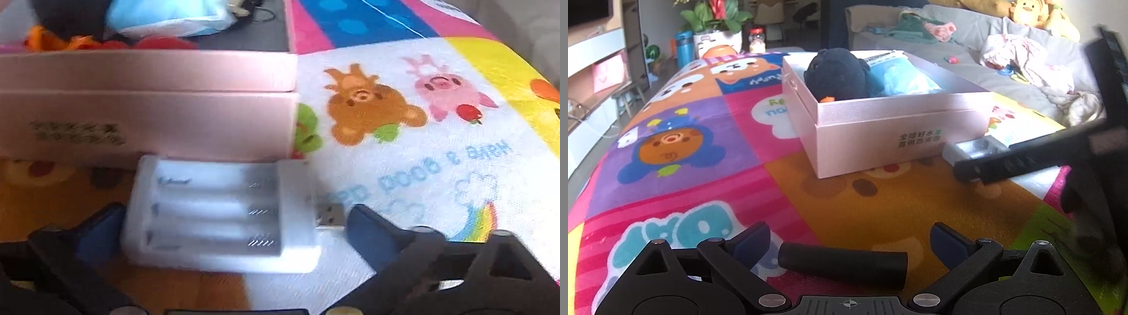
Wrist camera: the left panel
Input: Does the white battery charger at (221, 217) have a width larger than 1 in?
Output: Yes.
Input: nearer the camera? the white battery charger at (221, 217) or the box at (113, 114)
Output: The white battery charger.
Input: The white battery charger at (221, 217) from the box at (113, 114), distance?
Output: 3 in.
